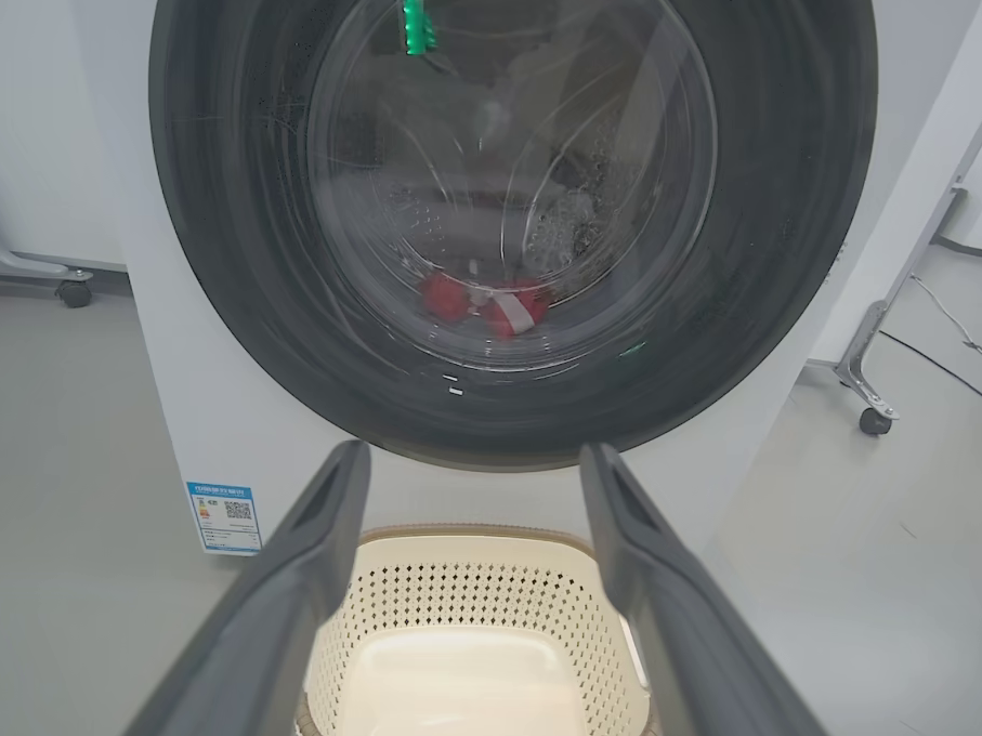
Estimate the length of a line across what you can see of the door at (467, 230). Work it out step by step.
Actual size: about 43.6 cm
Endpoints: (177, 230), (846, 230)
Size in pixels = 846 - 177 = 669 px
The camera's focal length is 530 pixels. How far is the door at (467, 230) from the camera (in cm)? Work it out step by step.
Distance = focal length * actual size / size in pixels = 530 * 43.6 / 669 = 34.5 cm
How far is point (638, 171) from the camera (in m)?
0.397
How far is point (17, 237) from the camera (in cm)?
92.8
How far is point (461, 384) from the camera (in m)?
0.425
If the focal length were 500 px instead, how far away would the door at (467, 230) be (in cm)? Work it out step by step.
Distance = focal length * actual size / size in pixels = 500 * 43.6 / 669 = 32.6 cm
